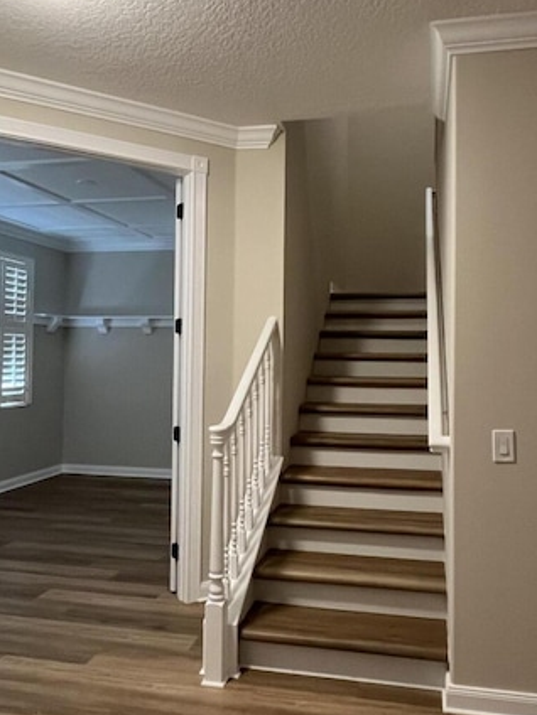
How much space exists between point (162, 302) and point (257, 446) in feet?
14.1

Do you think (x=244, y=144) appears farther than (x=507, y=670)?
Yes

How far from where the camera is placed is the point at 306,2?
2.23m

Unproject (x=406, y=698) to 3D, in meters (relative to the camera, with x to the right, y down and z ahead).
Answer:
(0.55, 1.35, 2.51)

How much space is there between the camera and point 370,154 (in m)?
5.60

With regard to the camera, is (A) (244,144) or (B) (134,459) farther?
(B) (134,459)

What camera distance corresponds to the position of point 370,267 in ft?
19.3

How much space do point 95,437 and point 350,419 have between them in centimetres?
441

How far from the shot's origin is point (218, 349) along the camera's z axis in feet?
11.8

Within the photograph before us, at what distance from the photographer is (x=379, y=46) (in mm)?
2555

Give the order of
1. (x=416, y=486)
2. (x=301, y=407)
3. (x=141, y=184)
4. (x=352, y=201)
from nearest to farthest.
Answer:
(x=416, y=486) → (x=301, y=407) → (x=141, y=184) → (x=352, y=201)

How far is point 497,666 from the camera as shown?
2376mm

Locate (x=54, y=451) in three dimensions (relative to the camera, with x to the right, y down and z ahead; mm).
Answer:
(-2408, 1055, 7422)

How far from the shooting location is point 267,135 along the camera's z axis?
352cm

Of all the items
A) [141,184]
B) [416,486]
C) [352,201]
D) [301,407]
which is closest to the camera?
[416,486]

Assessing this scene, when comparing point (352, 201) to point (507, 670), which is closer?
point (507, 670)

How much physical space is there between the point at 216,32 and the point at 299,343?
76.1 inches

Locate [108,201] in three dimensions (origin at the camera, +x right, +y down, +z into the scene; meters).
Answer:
(-1.31, -1.30, 5.33)

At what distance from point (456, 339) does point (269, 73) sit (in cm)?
148

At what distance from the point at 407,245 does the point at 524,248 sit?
11.6ft

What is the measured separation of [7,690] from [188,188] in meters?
2.52

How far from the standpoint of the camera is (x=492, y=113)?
237 cm

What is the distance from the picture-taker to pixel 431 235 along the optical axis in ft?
12.4
